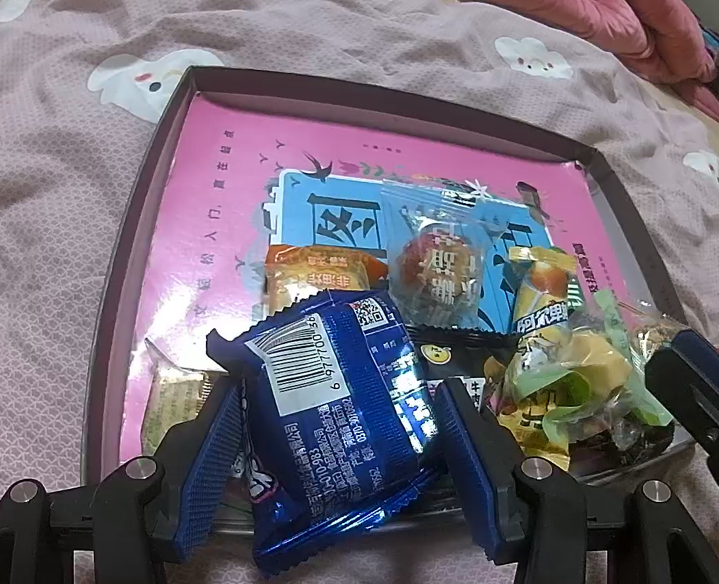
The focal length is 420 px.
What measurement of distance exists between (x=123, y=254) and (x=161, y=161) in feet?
0.202

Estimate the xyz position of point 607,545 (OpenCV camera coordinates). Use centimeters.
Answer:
(5.1, 5.2, 6.4)

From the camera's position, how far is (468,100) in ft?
0.952

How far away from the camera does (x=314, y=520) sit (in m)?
0.099

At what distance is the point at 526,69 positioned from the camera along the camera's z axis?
0.376 metres

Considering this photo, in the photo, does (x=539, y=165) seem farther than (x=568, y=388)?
Yes

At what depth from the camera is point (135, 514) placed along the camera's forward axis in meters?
0.060

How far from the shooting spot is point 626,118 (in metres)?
0.394

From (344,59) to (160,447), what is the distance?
28.6 centimetres

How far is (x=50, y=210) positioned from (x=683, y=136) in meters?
0.673

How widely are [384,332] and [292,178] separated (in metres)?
0.124

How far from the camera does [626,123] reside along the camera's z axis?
373 mm

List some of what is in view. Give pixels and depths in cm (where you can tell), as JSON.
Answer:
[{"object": "tray", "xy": [134, 247], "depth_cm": 15.2}, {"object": "clear-wrapped round red cake", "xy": [438, 271]}, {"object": "orange packet", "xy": [315, 274], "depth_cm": 16.3}, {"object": "blue foil snack packet", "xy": [336, 404], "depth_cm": 10.7}]

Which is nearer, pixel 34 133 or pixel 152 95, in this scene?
pixel 34 133

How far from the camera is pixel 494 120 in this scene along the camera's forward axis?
26.3 cm

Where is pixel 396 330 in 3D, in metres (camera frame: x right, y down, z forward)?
(0.011, 0.012, 0.125)

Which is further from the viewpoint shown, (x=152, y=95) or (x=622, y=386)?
(x=152, y=95)

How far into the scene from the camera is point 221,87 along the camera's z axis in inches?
8.56
